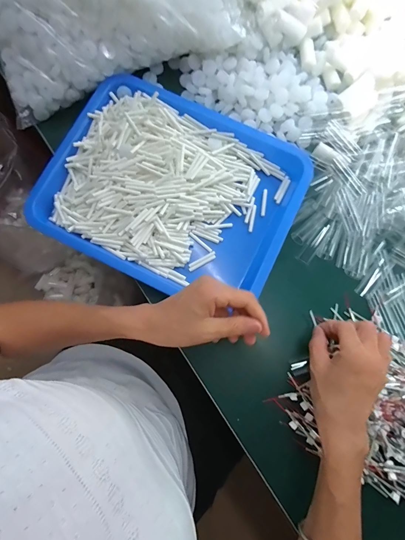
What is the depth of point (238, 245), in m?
0.389
